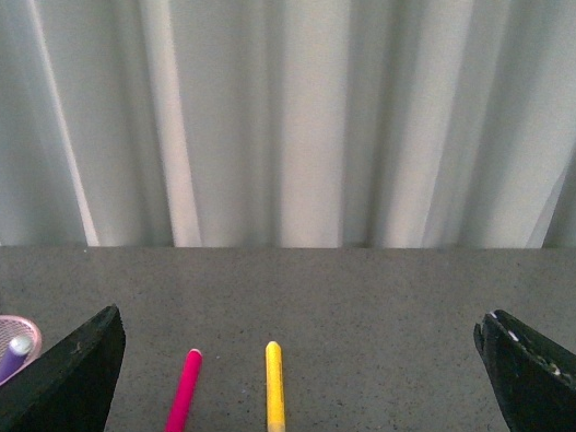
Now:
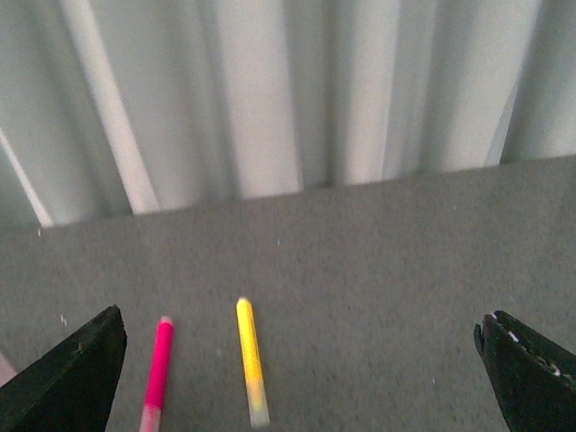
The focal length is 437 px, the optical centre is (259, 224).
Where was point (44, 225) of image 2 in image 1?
[90, 244]
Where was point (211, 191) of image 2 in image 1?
[252, 236]
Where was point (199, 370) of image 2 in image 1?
[222, 405]
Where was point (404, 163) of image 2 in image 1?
[445, 234]
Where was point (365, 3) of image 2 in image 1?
[423, 80]
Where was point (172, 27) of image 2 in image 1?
[241, 80]
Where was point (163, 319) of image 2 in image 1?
[193, 350]
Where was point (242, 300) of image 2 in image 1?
[272, 343]
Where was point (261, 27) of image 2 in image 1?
[324, 90]
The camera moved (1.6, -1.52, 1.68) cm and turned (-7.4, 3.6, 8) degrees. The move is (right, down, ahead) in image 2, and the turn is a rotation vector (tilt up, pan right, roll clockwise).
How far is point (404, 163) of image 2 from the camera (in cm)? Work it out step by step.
In image 1: (445, 234)
Lens distortion: small
Without the rotation = (445, 234) rotated by (7.4, -3.6, -8) degrees = (411, 154)
Disparity in y = 154 - 163 = -9 px, too small to triangulate
Estimated depth ≈ 66.8 cm
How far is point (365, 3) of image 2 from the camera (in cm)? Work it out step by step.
In image 1: (423, 80)
Lens distortion: small
Without the rotation = (423, 80) rotated by (7.4, -3.6, -8) degrees = (374, -3)
Disparity in x = 374 - 365 = 9 px, too small to triangulate
Estimated depth ≈ 50.0 cm
